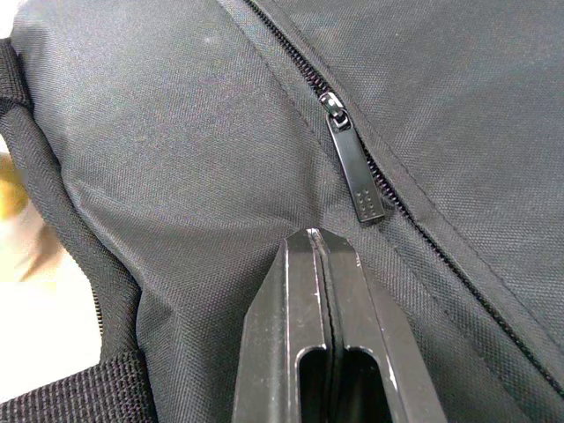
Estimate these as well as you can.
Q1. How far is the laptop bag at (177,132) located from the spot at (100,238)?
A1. In the real scene, the laptop bag at (177,132) and the spot at (100,238) are separated by 0.041 metres, point to point.

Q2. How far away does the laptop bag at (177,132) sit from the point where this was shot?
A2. The distance between the lens and the laptop bag at (177,132) is 0.114 metres.

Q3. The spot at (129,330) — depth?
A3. Seen from the camera, the spot at (129,330) lies at a depth of 0.089 metres.

